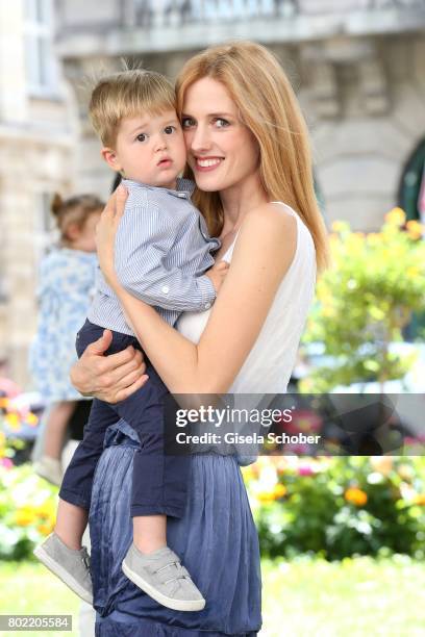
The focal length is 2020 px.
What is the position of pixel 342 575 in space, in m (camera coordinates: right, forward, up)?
(0.59, 9.12, -1.16)

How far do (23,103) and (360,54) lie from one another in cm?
995

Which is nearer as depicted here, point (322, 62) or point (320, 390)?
point (320, 390)

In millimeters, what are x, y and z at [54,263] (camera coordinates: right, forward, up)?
(-655, 8388, 227)

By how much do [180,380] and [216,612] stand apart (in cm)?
42

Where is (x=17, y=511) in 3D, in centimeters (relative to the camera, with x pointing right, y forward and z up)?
(-99, 1023, -98)

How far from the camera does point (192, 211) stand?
3.74 metres

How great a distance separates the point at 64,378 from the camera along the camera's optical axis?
8424 mm

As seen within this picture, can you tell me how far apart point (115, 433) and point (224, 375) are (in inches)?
14.0

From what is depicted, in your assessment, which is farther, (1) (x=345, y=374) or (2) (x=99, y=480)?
(1) (x=345, y=374)

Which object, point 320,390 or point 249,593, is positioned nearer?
point 249,593

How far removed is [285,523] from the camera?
9.94 meters

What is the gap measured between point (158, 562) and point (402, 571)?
230 inches

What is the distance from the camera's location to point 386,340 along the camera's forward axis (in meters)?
12.9

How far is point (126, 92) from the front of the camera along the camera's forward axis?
3778 mm

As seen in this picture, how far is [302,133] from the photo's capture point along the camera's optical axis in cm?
375

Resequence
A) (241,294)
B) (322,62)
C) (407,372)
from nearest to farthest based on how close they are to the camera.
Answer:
(241,294), (407,372), (322,62)

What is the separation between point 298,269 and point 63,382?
15.8ft

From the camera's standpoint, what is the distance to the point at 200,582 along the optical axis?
3.60 meters

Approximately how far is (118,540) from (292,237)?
25.0 inches

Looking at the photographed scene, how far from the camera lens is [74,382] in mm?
3847

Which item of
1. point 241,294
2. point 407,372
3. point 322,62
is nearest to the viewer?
point 241,294

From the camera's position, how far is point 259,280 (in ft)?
11.7
